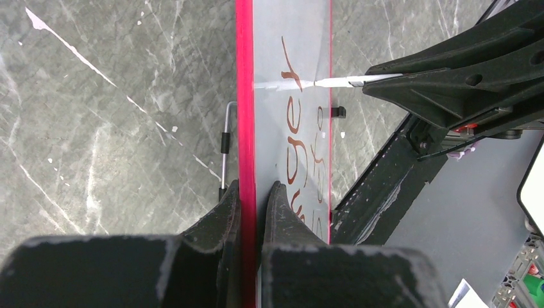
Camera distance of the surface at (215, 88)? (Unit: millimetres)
342
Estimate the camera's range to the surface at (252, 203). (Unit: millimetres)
114
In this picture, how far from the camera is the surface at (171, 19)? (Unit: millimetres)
315
